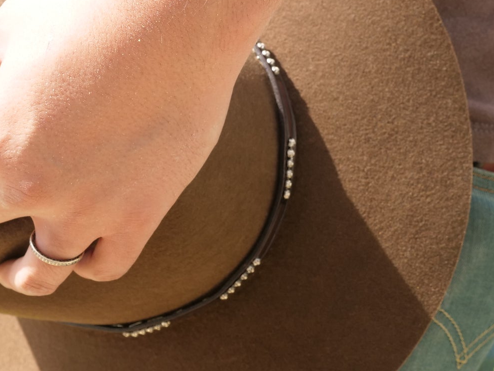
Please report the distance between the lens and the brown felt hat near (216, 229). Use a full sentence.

The range from the camera to the brown felt hat near (216, 229) is 0.704m.

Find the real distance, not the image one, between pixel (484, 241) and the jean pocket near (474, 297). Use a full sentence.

In the real scene, pixel (484, 241) and the jean pocket near (474, 297) are separated by 0.031m, point to point.

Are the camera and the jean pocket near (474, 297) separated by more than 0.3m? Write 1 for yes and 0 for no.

1

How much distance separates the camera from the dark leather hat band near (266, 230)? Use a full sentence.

The dark leather hat band near (266, 230) sits 0.737m from the camera.

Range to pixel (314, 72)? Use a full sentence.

The depth of pixel (314, 72) is 0.751m.

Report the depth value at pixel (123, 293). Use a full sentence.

The depth of pixel (123, 293) is 0.702m.

